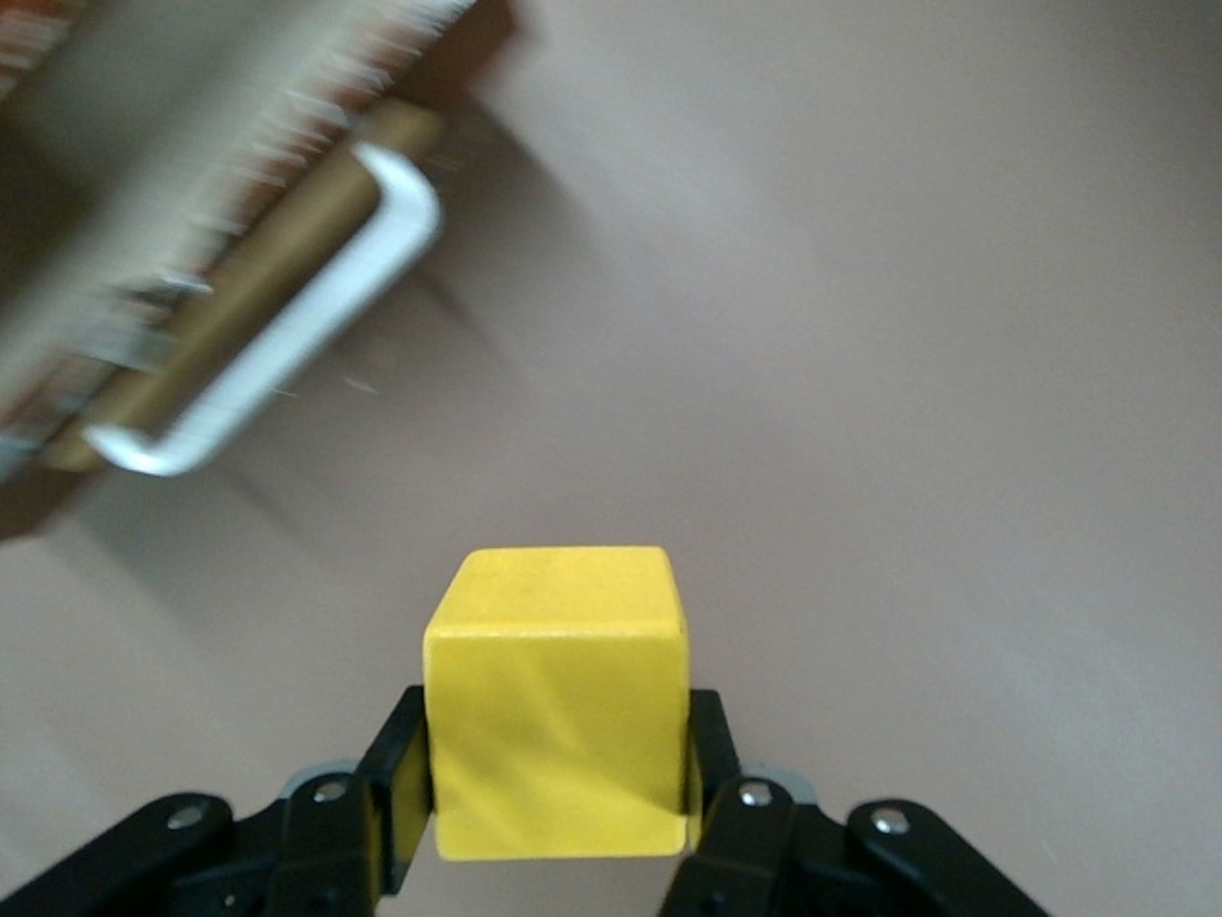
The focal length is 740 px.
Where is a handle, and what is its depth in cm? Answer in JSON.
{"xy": [289, 335], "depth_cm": 29.4}
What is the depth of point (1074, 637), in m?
0.444
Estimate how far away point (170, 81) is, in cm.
42.4
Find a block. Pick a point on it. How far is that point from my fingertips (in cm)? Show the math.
Where the fingertips would meet: at (567, 730), depth ≈ 16.4 cm
Block: at (556, 702), depth ≈ 14.1 cm
Forward = object depth − fingertip depth = 14.1 − 16.4 = -2.3 cm
Right of the fingertips ≈ 0.0 cm
Down from the fingertips ≈ -1.4 cm
Total distance = √(forward² + right² + down²) = √((-2.3)² + 0.0² + (-1.4)²) = 2.7 cm
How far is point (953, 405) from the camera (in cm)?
43.3
